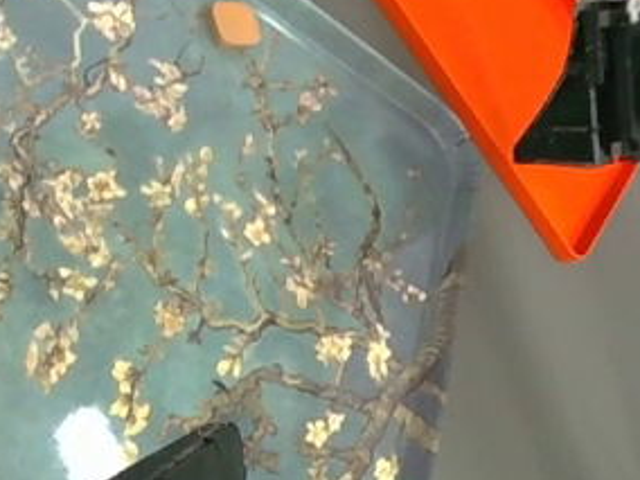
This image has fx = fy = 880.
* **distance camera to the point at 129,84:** 47.9 cm.
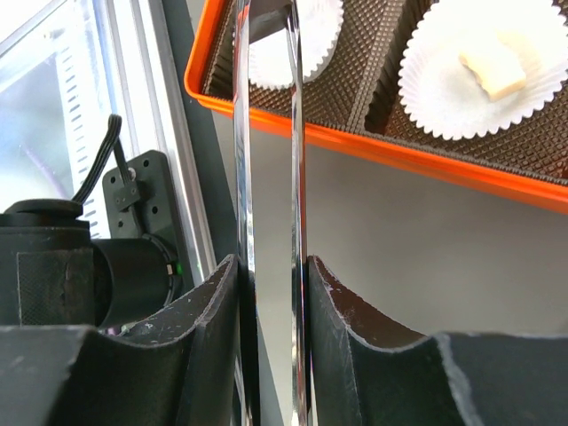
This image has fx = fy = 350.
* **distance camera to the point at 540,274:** 17.5 cm.
